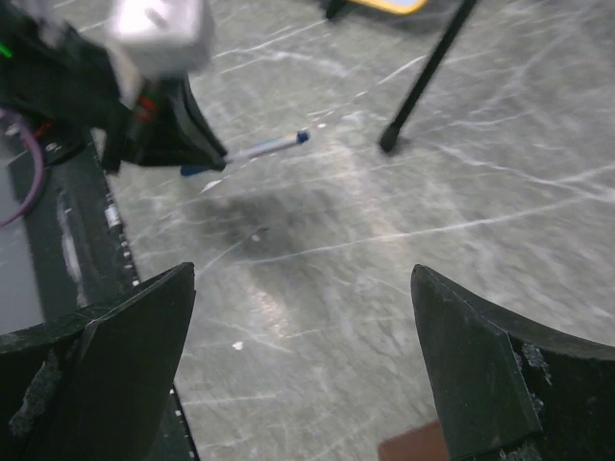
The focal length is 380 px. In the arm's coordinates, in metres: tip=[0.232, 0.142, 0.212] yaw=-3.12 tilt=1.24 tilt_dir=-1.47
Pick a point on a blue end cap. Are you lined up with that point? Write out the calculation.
Blue end cap: at (302, 134)
Going straight down, the gripper lands at: (365, 328)
Gap right in the picture ≈ -0.036 m
Gap up in the picture ≈ 0.151 m
Picture right, in the arm's axes = (cos(yaw), sin(yaw)) = (cos(-3.12), sin(-3.12)) = (-1.000, -0.022)
Picture up, in the arm's axes = (-sin(yaw), cos(yaw)) = (0.022, -1.000)
Move = gap right × picture right + gap up × picture up = -0.036 × (-1.000, -0.022) + 0.151 × (0.022, -1.000) = (0.039, -0.150) m
Target = tip + move = (0.232, 0.142) + (0.039, -0.150) = (0.271, -0.008) m
Distance to move = √(0.039² + (-0.150)²) = 0.155 m
Lined up (within 0.02 m)? 0.155 ≥ 0.02, so no
